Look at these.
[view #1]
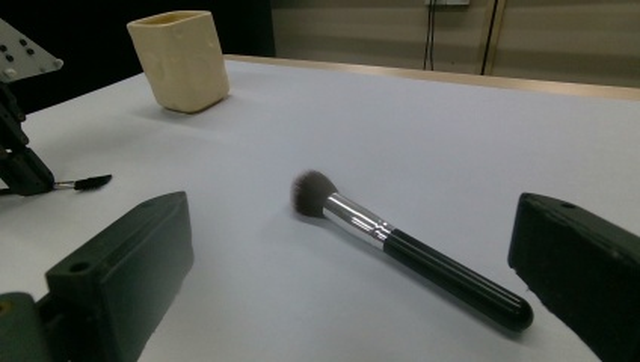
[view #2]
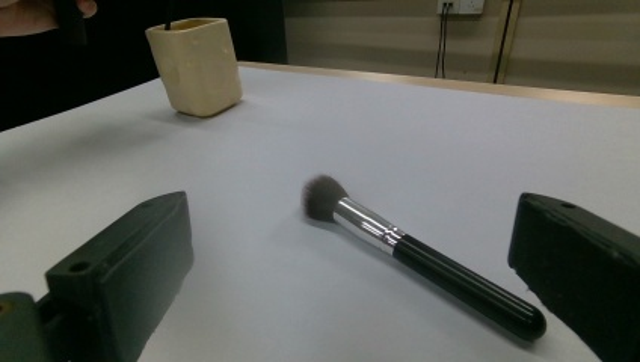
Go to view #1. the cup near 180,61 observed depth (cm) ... 38.2
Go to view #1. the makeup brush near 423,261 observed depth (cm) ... 18.3
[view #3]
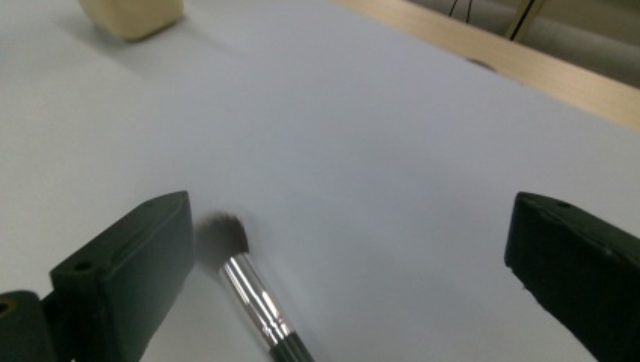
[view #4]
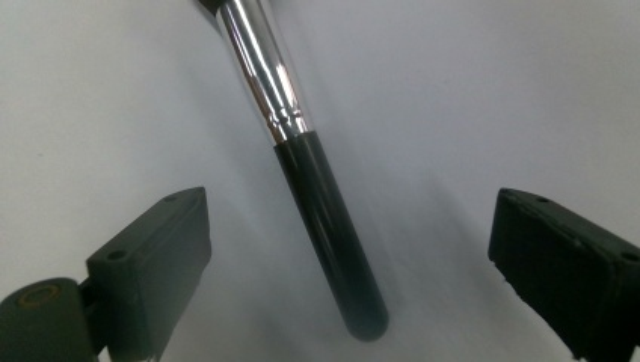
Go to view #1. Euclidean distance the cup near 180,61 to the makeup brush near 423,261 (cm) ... 35.0
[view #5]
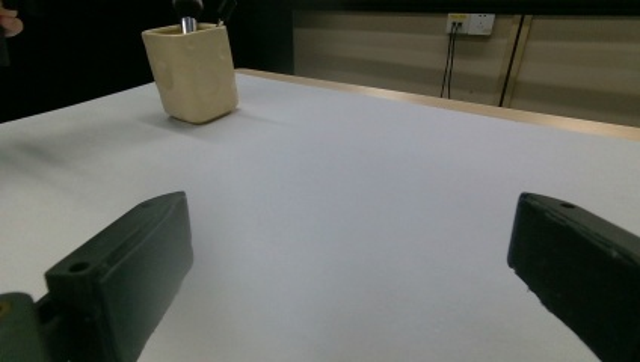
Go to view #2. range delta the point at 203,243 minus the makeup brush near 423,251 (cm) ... 4.6
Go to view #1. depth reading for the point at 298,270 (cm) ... 20.3
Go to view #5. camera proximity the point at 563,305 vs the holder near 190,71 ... point at 563,305
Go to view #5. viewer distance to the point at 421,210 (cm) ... 25.0
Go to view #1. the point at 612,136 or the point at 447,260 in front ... point at 447,260
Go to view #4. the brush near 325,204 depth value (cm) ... 11.5
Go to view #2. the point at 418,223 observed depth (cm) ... 23.0
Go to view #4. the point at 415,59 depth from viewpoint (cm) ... 12.5
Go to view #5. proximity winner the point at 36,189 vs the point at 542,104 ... point at 36,189
